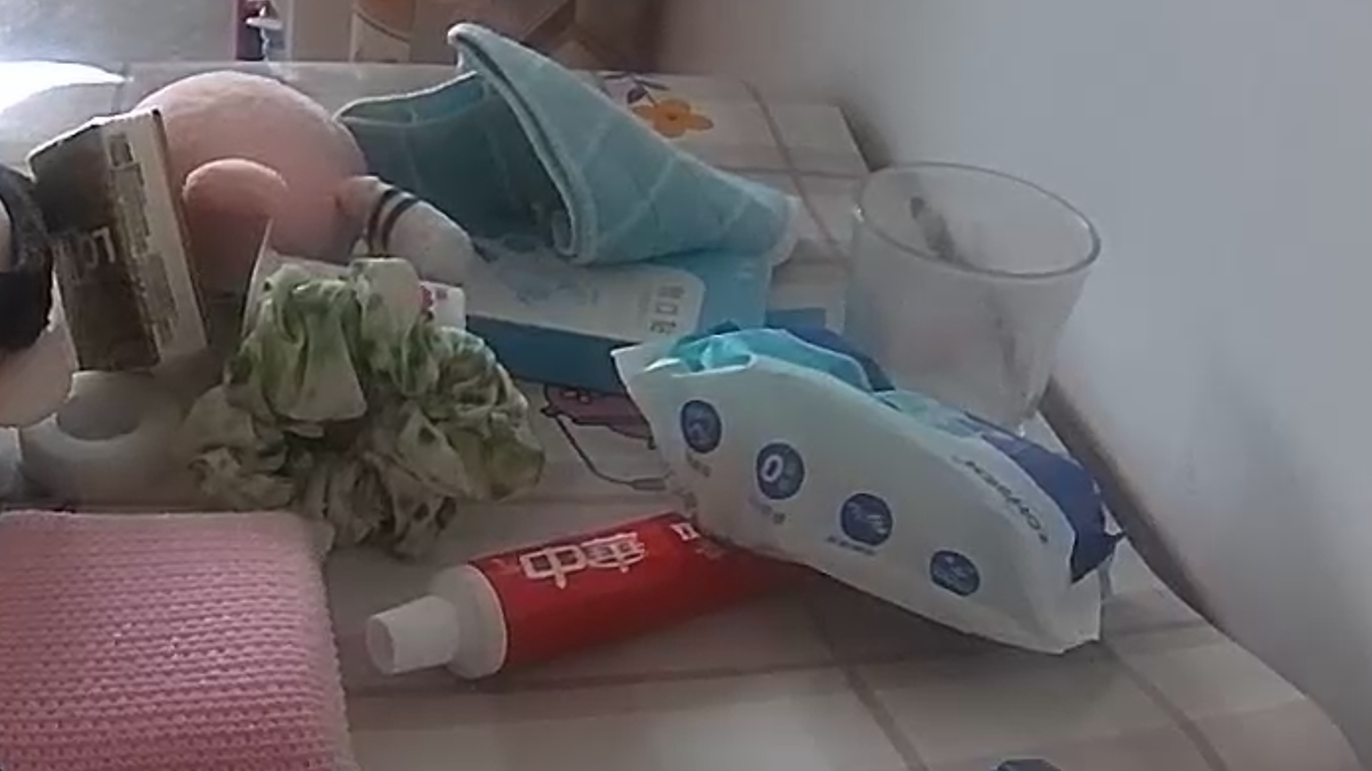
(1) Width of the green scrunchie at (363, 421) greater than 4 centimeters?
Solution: Yes
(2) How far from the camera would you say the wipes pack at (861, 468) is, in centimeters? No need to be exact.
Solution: Looks like 35 centimeters.
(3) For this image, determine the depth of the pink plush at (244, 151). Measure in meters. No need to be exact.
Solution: It's about 0.44 meters away.
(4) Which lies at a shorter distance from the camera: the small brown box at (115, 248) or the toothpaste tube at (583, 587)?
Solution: The toothpaste tube, it seems.
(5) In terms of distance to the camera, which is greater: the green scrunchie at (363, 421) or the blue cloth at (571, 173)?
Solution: the blue cloth
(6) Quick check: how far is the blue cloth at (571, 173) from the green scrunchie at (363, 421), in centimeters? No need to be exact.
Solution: Straight line: 12 centimeters.
